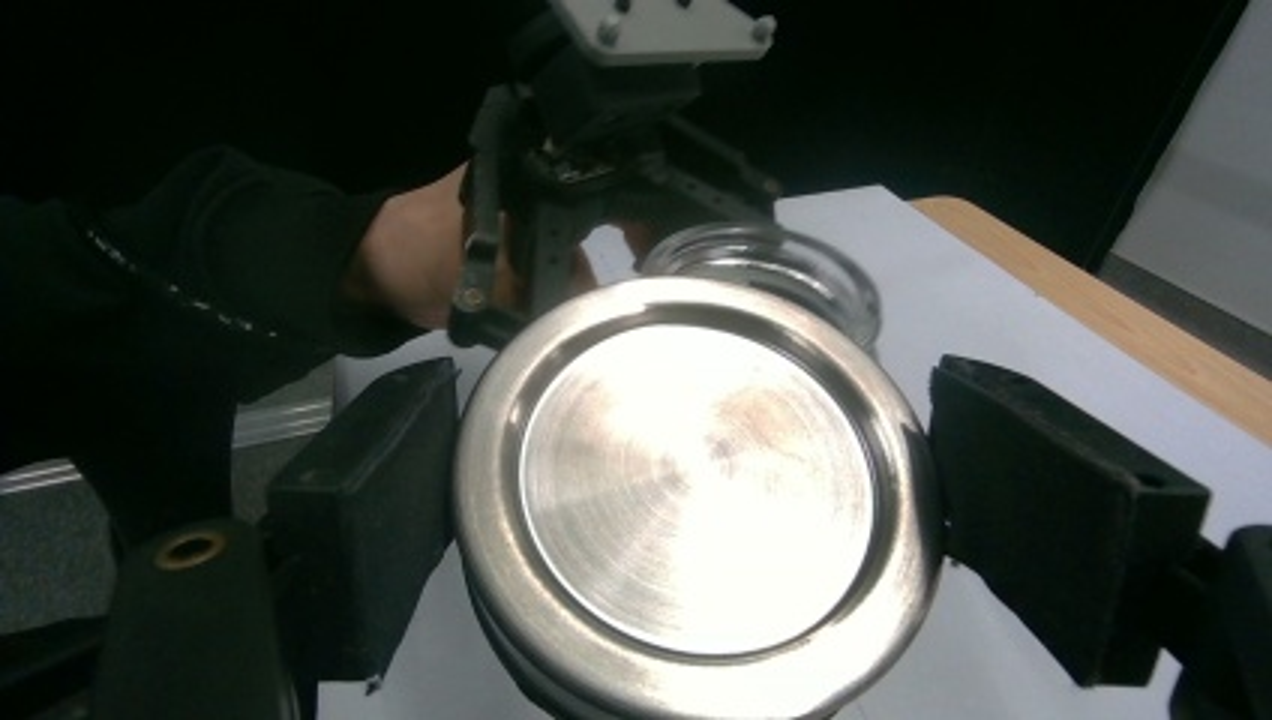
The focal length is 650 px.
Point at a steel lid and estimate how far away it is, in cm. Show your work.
Location: (694, 496)
Edge pixels: (457, 498), (934, 498)
Span in pixels = 934 − 457 = 477 px
True span ≈ 5.9 cm
Distance = focal length × true span / span in pixels = 650 × 5.9 / 477 = 8.0 cm
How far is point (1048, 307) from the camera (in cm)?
47.7
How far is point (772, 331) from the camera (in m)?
0.09
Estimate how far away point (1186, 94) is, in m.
1.37
